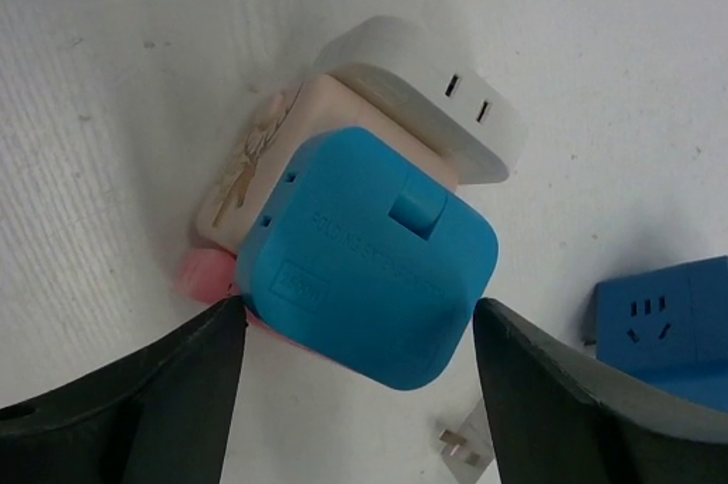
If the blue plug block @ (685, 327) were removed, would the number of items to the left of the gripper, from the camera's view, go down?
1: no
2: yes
1

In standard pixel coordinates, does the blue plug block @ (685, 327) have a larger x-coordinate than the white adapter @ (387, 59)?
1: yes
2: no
1

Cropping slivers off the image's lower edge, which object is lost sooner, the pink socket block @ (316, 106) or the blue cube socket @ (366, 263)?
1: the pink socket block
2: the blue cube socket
2

